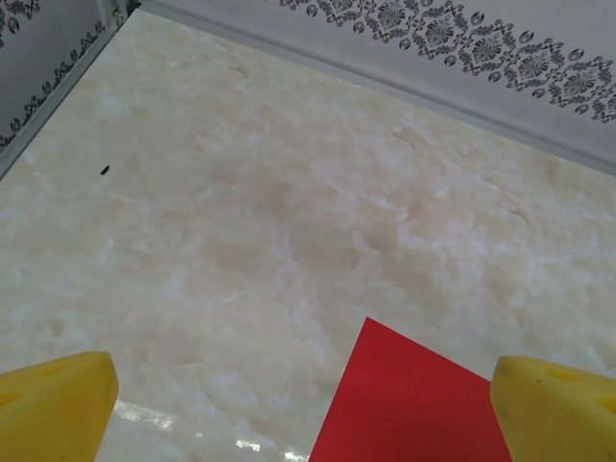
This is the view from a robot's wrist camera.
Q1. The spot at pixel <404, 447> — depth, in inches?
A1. 11.9 inches

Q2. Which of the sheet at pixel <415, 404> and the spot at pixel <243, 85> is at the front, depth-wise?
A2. the sheet at pixel <415, 404>

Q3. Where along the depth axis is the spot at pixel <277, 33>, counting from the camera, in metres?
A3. 0.480 metres

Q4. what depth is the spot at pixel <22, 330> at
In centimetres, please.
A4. 28.6 centimetres

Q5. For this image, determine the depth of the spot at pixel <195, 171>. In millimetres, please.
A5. 371 millimetres

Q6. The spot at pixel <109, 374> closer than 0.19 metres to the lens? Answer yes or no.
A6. yes

